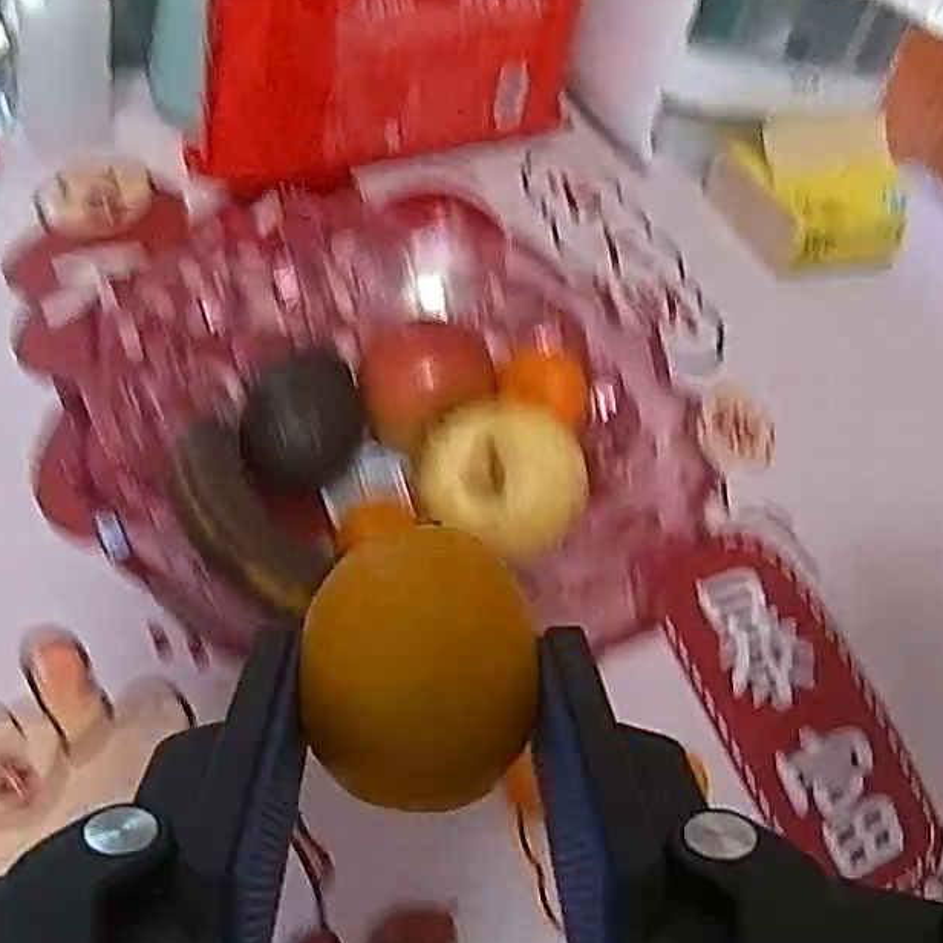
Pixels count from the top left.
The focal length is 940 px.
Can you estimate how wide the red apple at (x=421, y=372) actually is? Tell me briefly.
Around 61 mm across.
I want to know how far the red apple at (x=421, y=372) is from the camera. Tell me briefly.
The red apple at (x=421, y=372) sits about 414 mm away.
